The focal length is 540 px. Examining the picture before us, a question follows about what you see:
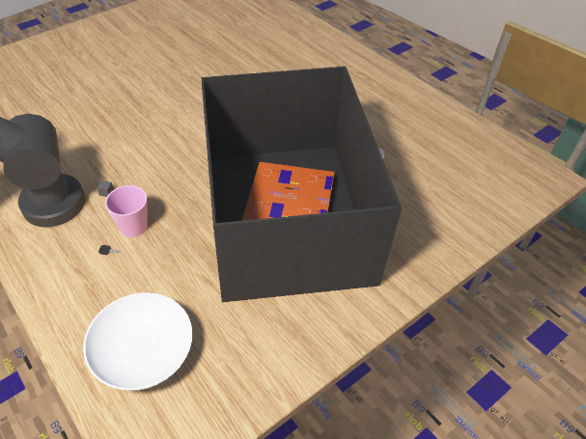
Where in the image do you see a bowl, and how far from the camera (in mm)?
(137,342), 931 mm

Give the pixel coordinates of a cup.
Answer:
(127, 205)

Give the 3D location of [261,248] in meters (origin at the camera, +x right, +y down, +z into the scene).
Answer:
(-0.053, 0.048, 0.893)

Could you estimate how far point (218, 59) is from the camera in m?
1.526

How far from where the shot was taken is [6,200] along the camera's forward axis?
45.02 inches

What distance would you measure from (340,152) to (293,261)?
38.7 centimetres

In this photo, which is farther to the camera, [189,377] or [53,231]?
[53,231]

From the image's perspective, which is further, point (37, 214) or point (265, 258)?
point (37, 214)

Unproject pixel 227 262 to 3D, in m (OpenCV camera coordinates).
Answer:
(-0.111, 0.073, 0.908)

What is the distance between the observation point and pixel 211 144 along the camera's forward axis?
4.002 ft

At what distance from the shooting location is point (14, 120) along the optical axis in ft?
3.313

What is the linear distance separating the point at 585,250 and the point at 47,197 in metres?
2.144

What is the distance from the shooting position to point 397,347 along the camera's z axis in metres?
2.005

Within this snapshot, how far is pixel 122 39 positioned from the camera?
158.4 centimetres

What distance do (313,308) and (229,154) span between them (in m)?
0.445

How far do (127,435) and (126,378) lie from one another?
9.1 centimetres

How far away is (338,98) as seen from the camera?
46.61 inches

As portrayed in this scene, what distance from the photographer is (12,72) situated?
4.778 ft
